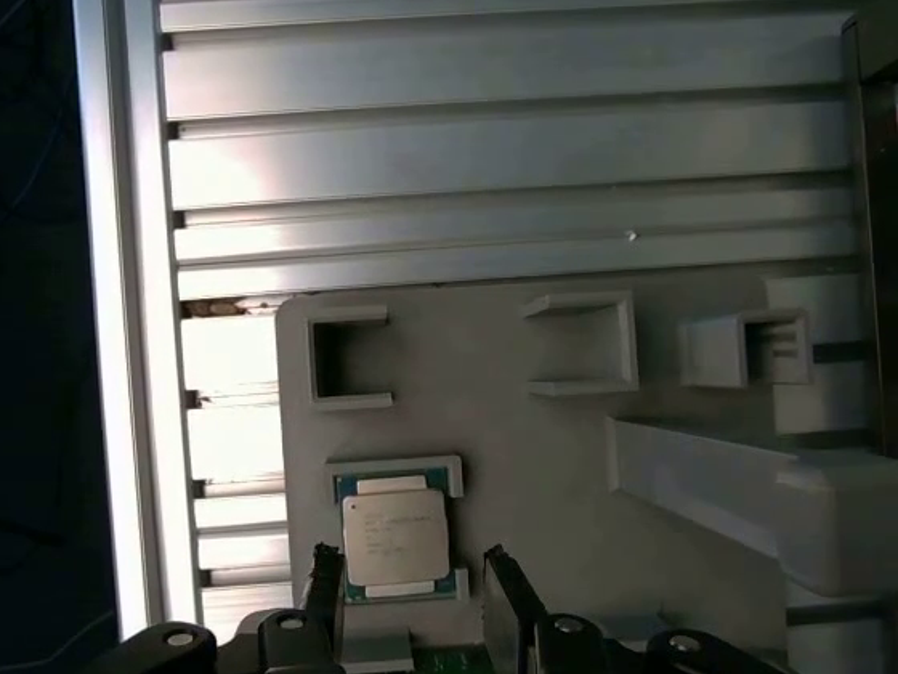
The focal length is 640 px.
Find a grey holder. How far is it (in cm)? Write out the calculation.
Pixel: (600, 320)
Opposite edges: (576, 294), (583, 393)
Size in the image = √((583 − 576)² + (393 − 294)²) = 99 px
Physical size ≈ 3.8 cm
Depth = focal length × physical size ÷ size in the image = 640 × 3.8 ÷ 99 = 24.6 cm
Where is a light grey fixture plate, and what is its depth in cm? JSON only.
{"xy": [457, 352], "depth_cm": 27.7}
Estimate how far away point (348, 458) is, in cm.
27.6
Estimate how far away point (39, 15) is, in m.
1.108
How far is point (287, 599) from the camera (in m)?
0.283
